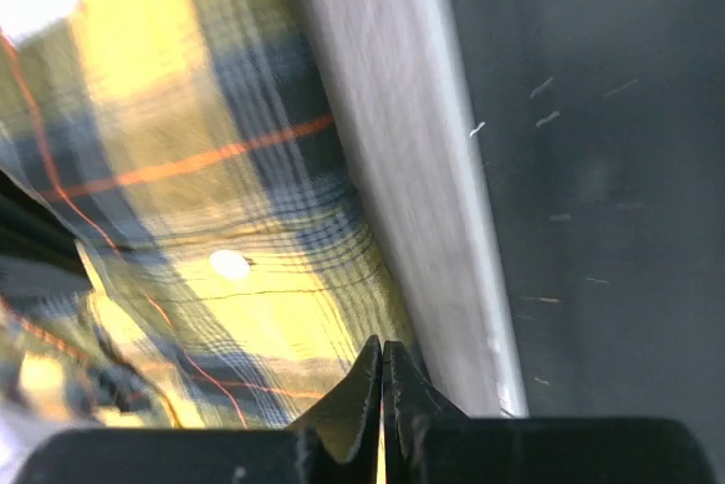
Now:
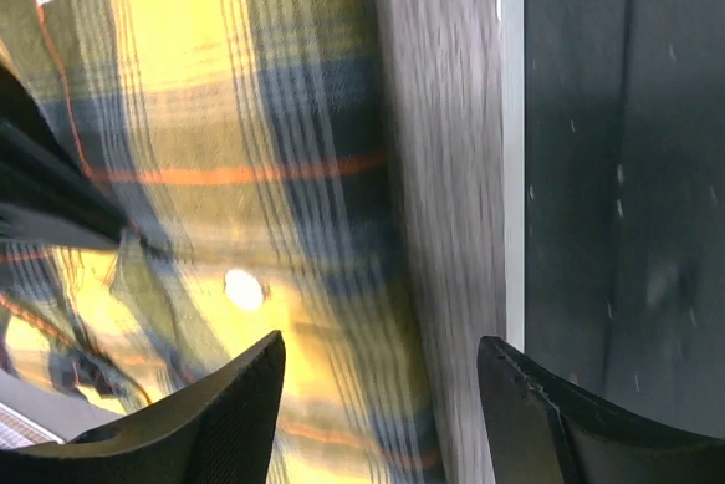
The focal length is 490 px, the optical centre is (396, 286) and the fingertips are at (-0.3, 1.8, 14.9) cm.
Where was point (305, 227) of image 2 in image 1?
[273, 190]
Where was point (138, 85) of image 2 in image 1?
[108, 96]
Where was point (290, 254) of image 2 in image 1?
[264, 219]
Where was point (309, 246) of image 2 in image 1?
[279, 208]
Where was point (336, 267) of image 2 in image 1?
[306, 221]
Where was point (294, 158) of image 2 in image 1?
[253, 131]
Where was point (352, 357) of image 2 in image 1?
[336, 305]
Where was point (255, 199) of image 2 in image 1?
[225, 176]
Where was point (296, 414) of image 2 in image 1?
[297, 376]
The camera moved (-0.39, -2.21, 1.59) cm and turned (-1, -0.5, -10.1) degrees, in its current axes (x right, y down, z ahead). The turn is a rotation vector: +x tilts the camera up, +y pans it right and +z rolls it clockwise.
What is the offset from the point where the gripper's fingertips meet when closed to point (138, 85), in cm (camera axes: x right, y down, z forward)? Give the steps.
Match in image 1: (108, 96)
Lens distortion: small
With the camera's turn undone = (108, 96) rotated by (1, 0.5, 10.1) degrees = (150, 40)
Disparity in y = 40 − 85 = -45 px
Pixels from centre = 40 − 286 = -246 px
Depth = (focal length × move down − pixels from centre × move ahead) ÷ disparity = (490 × (-2.21) − (-246) × 1.59) ÷ (-45) = (-1082.9 − (-391.14)) ÷ (-45) = -691.76 ÷ (-45) = 15.4 cm
Right of the camera ≈ -8.3 cm
Down from the camera ≈ -6.4 cm
From the fingertips = (right, down, depth) − fingertips = (-8.3, -6.4, 15.4) − (-0.3, 1.8, 14.9) = (-8.0, -8.2, 0.5) cm
Between the fingers? no
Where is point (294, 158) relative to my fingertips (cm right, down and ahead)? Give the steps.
Match in image 1: (253, 131)
Lens distortion: small
With the camera's turn undone = (253, 131) rotated by (1, 0.5, 10.1) degrees = (287, 99)
Disparity in y = 99 − 158 = -59 px
Pixels from centre = 99 − 286 = -187 px
Depth = (focal length × move down − pixels from centre × move ahead) ÷ disparity = (490 × (-2.21) − (-187) × 1.59) ÷ (-59) = (-1082.9 − (-297.33)) ÷ (-59) = -785.57 ÷ (-59) = 13.3 cm
Right of the camera = (x − centre x) × depth ÷ focal length = (294 − 396) × 13.3 ÷ 490 = -2.8 cm
Down from the camera = (y − centre y) × depth ÷ focal length = (158 − 286) × 13.3 ÷ 490 = -3.5 cm
From the fingertips = (right, down, depth) − fingertips = (-2.8, -3.5, 13.3) − (-0.3, 1.8, 14.9) = (-2.5, -5.3, -1.6) cm
Between the fingers? no
